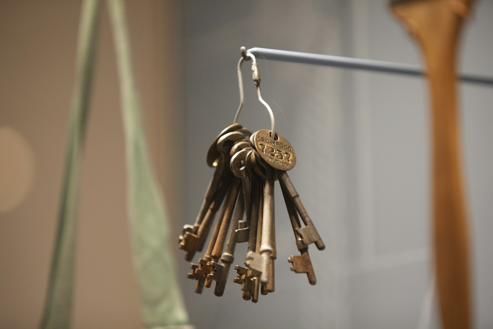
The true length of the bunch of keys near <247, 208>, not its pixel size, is 176 mm.
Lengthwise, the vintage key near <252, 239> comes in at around 106 mm.
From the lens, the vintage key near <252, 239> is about 476 mm away.
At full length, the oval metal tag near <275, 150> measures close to 37 mm.
